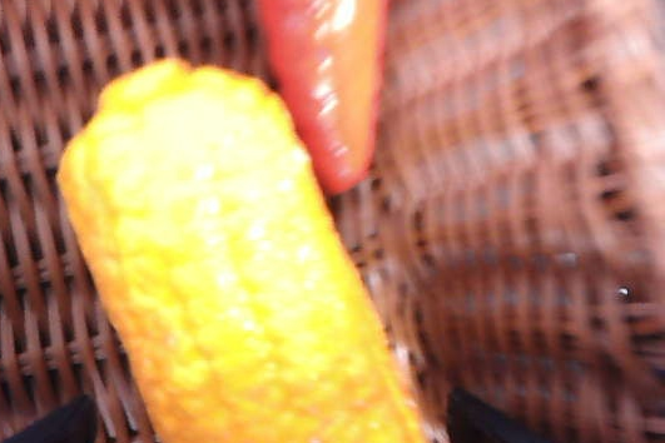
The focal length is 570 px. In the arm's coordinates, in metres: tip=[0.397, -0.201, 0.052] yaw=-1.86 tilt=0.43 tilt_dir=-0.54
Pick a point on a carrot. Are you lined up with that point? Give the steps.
Carrot: at (328, 58)
Going straight down, the gripper lands at: (278, 407)
Gap right in the picture ≈ 0.009 m
Gap up in the picture ≈ 0.072 m
Picture right, in the arm's axes = (cos(yaw), sin(yaw)) = (cos(-1.86), sin(-1.86)) = (-0.285, -0.958)
Picture up, in the arm's axes = (-sin(yaw), cos(yaw)) = (0.958, -0.285)
Move = gap right * picture right + gap up * picture up = 0.009 * (-0.285, -0.958) + 0.072 * (0.958, -0.285) = (0.066, -0.029) m
Goal = tip + move = (0.397, -0.201) + (0.066, -0.029) = (0.463, -0.230) m
Distance to move = sqrt(0.066^2 + (-0.029)^2) = 0.072 m
Lined up (within 0.02 m)? 0.072 >= 0.02, so no
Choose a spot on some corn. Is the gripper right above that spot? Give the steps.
Corn: at (251, 347)
Going straight down, the gripper lands at: (278, 407)
Gap right in the picture ≈ -0.008 m
Gap up in the picture ≈ 0.015 m
Picture right, in the arm's axes = (cos(yaw), sin(yaw)) = (cos(-1.86), sin(-1.86)) = (-0.285, -0.958)
Picture up, in the arm's axes = (-sin(yaw), cos(yaw)) = (0.958, -0.285)
Move = gap right * picture right + gap up * picture up = -0.008 * (-0.285, -0.958) + 0.015 * (0.958, -0.285) = (0.017, 0.003) m
Goal = tip + move = (0.397, -0.201) + (0.017, 0.003) = (0.414, -0.198) m
Distance to move = sqrt(0.017^2 + 0.003^2) = 0.017 m
Lined up (within 0.02 m)? 0.017 < 0.02, so yes
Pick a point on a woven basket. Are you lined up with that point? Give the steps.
Woven basket: at (489, 222)
Going straight down, the gripper lands at: (278, 407)
Gap right in the picture ≈ 0.042 m
Gap up in the picture ≈ 0.039 m
Picture right, in the arm's axes = (cos(yaw), sin(yaw)) = (cos(-1.86), sin(-1.86)) = (-0.285, -0.958)
Picture up, in the arm's axes = (-sin(yaw), cos(yaw)) = (0.958, -0.285)
Move = gap right * picture right + gap up * picture up = 0.042 * (-0.285, -0.958) + 0.039 * (0.958, -0.285) = (0.025, -0.051) m
Goal = tip + move = (0.397, -0.201) + (0.025, -0.051) = (0.422, -0.252) m
Distance to move = sqrt(0.025^2 + (-0.051)^2) = 0.057 m
Lined up (within 0.02 m)? 0.057 >= 0.02, so no
